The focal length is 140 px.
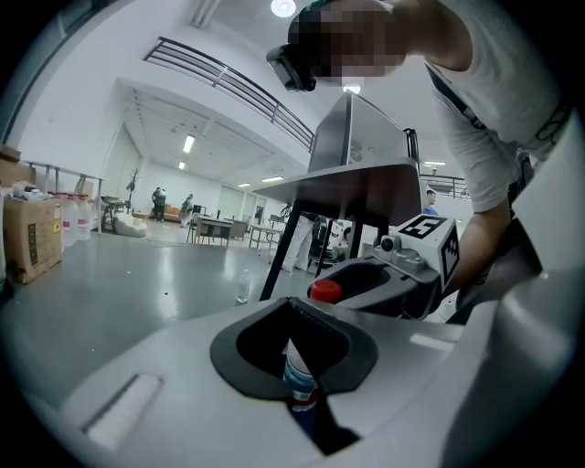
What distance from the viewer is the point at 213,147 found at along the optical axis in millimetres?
3591

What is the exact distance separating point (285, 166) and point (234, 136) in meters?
1.910

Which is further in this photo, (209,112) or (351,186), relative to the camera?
(209,112)

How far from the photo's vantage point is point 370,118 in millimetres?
511

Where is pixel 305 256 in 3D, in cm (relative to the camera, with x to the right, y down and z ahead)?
(26.4, 40.9, 207.8)

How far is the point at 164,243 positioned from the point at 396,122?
2.838m

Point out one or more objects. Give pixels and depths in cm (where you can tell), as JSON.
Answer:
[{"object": "cardboard box", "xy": [32, 240]}, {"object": "floor", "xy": [120, 284]}, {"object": "lone bottle", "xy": [244, 286], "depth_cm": 89.5}, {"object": "dark metal stand", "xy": [356, 175], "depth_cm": 28.3}]

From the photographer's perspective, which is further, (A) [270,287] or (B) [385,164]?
(A) [270,287]

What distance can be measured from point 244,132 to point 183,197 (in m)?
5.092

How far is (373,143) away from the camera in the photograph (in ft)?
2.224

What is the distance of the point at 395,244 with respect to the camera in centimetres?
16.6

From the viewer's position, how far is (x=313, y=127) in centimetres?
413.1

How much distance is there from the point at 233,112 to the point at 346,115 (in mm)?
2759

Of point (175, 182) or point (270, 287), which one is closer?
point (270, 287)

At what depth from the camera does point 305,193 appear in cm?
53.8

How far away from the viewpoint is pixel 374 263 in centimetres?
17.9

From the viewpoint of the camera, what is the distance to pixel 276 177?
5213mm

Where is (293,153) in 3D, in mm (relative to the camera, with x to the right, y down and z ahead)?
(142, -2047, 3370)
